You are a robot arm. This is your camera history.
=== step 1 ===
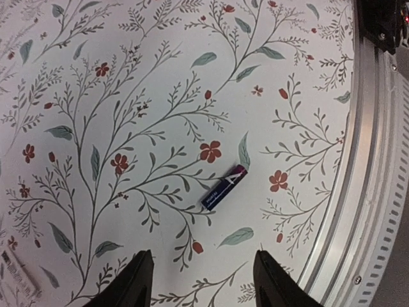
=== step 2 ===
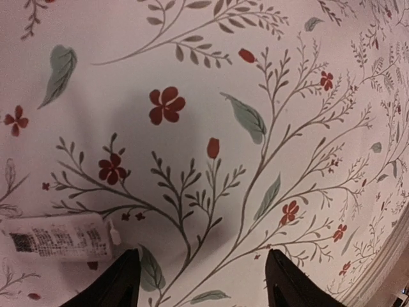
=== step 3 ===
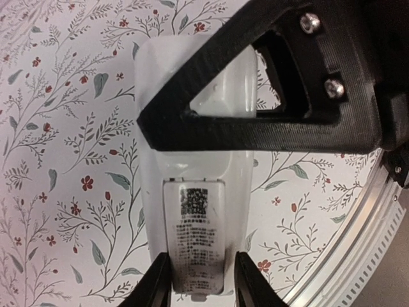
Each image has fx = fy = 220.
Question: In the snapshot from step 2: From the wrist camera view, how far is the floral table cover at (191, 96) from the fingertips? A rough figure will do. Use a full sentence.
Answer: Distance from the claw tips to the floral table cover at (191, 96) is estimated at 8 centimetres.

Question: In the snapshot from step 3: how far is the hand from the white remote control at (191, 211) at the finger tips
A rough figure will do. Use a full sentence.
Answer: The distance separating the white remote control at (191, 211) from the fingertips is 3 centimetres.

